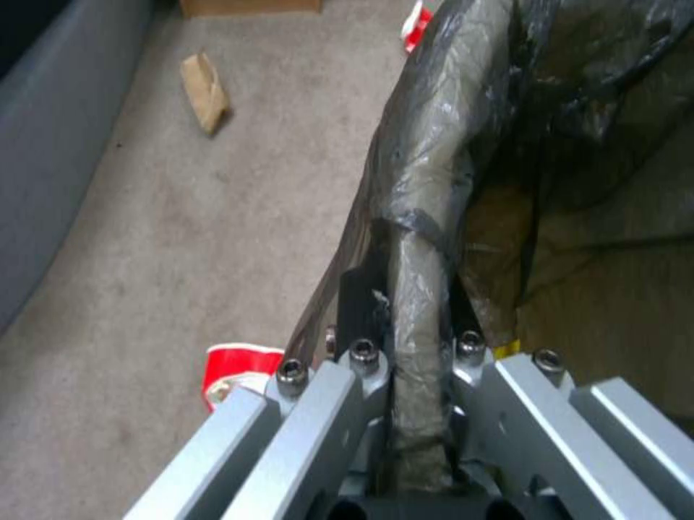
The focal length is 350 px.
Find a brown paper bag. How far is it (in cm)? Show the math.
Position in the image: (208, 98)
Edge pixels: (189, 100), (221, 86)
Size in the image = √((221 − 189)² + (100 − 86)²) = 35 px
Physical size ≈ 8.0 cm
Distance from the camera = focal length × physical size / size in the image = 350 × 8.0 / 35 = 80.0 cm
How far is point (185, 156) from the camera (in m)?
0.750
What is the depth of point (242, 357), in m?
0.486
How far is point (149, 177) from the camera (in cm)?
72.5
